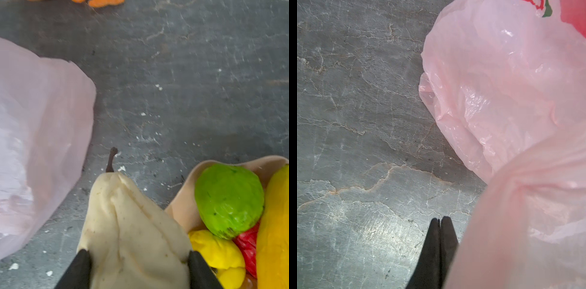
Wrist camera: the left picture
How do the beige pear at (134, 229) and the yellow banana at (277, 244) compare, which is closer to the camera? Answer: the beige pear
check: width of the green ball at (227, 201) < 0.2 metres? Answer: yep
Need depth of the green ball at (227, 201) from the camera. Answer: 0.201 metres
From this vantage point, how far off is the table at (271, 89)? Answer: 0.340 metres
